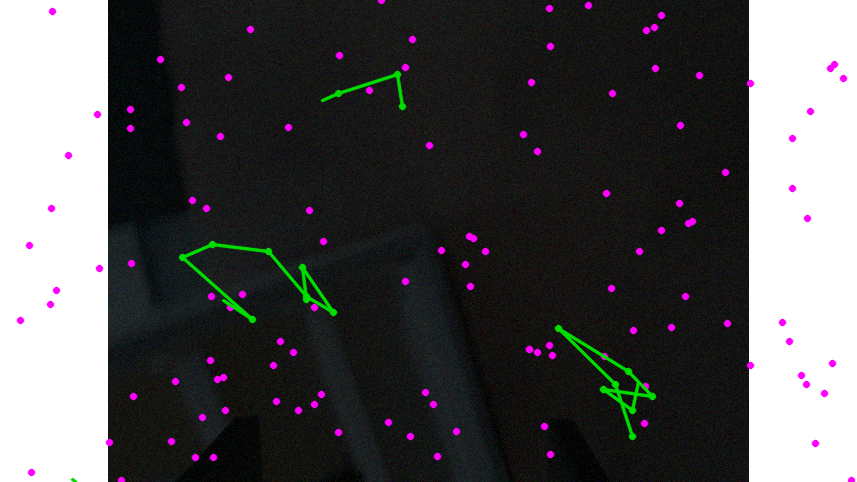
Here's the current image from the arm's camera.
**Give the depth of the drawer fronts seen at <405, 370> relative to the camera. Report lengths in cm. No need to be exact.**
34 centimetres

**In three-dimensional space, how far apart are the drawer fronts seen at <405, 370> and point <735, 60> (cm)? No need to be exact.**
25 centimetres

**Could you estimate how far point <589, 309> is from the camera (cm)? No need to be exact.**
25 centimetres

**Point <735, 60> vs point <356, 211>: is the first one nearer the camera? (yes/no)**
Yes

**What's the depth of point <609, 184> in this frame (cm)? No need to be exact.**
22 centimetres

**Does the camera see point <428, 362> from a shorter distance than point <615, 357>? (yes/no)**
No

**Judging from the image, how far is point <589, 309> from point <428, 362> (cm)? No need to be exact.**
11 centimetres

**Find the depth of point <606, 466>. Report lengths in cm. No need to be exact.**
26 centimetres

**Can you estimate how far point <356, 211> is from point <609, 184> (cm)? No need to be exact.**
21 centimetres

